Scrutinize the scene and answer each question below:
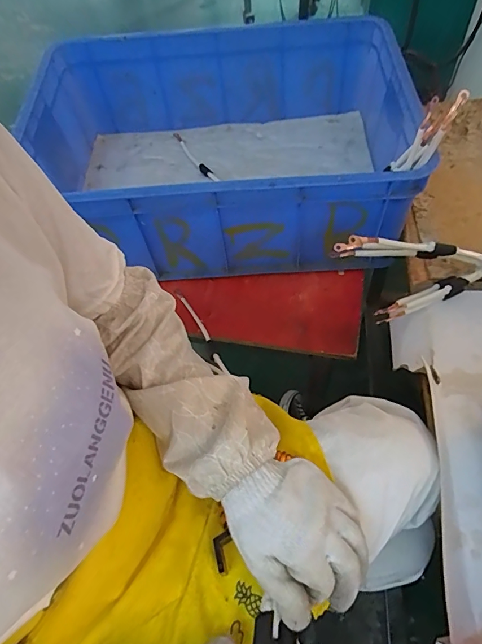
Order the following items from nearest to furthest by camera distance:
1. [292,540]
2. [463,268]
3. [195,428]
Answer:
[292,540]
[195,428]
[463,268]

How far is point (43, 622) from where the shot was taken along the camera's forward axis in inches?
14.04

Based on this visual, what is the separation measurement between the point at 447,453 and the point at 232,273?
0.426 m

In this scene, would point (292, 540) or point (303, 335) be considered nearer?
point (292, 540)

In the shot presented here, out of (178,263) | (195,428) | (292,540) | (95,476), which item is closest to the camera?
(95,476)

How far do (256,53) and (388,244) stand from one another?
0.513 metres

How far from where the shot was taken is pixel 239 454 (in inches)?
13.87

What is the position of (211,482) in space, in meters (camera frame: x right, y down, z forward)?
(-0.024, 0.132, 0.352)

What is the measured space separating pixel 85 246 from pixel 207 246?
34.2 centimetres

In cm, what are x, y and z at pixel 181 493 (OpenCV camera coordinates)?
(-5.9, 17.0, 42.5)

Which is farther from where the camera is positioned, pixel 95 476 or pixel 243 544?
pixel 243 544

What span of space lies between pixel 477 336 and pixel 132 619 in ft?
1.653

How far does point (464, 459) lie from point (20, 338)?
0.467 m

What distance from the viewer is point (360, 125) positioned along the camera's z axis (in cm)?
88.3

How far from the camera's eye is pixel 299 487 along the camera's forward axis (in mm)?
361

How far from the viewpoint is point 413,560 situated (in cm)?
50.3

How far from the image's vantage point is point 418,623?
101.6 centimetres

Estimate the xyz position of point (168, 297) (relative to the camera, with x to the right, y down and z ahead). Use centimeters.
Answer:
(-7.2, -2.4, 42.8)

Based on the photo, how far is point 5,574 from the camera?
216mm

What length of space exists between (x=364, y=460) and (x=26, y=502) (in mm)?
314

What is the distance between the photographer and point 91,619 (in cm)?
36.0

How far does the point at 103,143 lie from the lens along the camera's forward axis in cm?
95.0

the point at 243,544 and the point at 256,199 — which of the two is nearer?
the point at 243,544
